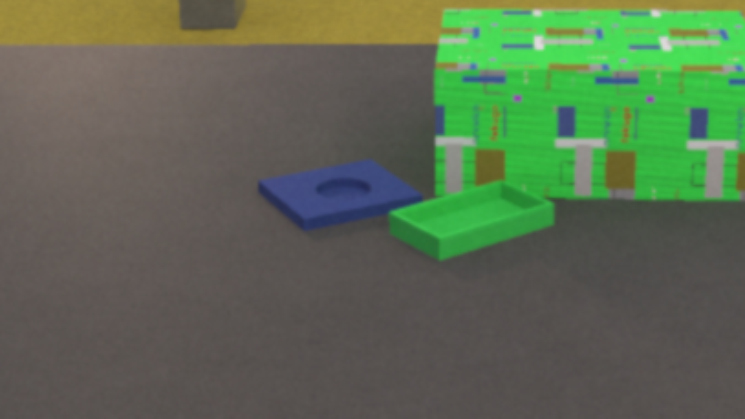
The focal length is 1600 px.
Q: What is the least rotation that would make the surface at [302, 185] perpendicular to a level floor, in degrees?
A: 90
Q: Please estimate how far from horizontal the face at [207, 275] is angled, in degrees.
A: 0
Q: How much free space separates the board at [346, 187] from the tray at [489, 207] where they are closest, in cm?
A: 2.5
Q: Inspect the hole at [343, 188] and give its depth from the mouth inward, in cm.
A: 0.7
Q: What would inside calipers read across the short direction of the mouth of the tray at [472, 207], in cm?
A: 5.1
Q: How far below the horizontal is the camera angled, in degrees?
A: 22
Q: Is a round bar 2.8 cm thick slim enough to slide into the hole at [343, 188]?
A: yes
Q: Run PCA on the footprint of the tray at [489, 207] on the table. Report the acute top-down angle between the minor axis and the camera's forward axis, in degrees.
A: 35
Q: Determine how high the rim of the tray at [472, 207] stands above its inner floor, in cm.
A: 1.3
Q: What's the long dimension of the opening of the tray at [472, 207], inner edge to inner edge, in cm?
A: 9.4
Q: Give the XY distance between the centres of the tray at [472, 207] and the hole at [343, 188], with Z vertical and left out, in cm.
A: 10.6
